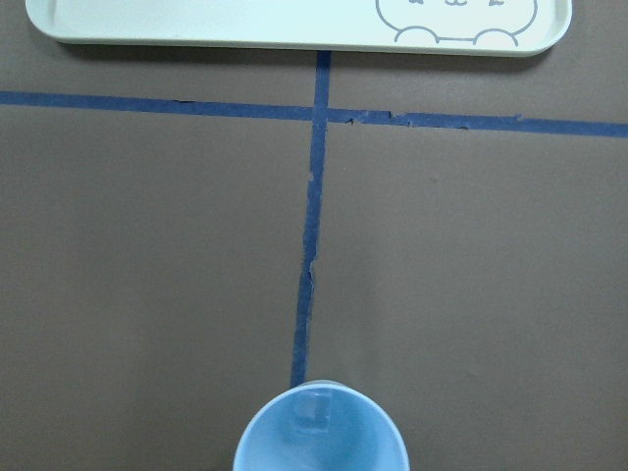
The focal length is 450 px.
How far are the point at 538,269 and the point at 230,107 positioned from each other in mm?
231

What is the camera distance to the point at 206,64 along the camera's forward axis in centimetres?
32.0

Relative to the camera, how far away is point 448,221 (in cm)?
29.8

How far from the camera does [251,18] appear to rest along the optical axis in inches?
12.69

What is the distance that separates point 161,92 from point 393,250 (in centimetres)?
19.4

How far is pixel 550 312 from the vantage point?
0.287m

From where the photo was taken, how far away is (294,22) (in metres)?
0.321

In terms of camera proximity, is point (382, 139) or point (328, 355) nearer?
point (328, 355)

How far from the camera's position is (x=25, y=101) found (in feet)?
1.047

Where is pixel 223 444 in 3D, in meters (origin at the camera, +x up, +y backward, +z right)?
(-0.129, -0.279, -0.057)

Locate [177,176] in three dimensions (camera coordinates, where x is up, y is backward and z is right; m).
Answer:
(0.039, -0.307, -0.094)

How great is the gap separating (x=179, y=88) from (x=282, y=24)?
86 mm

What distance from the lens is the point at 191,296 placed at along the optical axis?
294 mm

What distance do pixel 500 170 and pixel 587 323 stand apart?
4.37 inches

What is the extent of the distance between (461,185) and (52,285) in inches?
10.93

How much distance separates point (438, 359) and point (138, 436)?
192 millimetres

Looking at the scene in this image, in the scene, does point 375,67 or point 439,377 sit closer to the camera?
point 439,377

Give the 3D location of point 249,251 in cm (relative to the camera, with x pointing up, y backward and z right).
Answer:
(-1.2, -29.8, -4.3)

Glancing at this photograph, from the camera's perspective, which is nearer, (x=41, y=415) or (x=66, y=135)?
(x=41, y=415)

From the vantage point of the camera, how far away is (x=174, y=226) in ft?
0.991

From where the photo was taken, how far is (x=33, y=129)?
31.6 cm
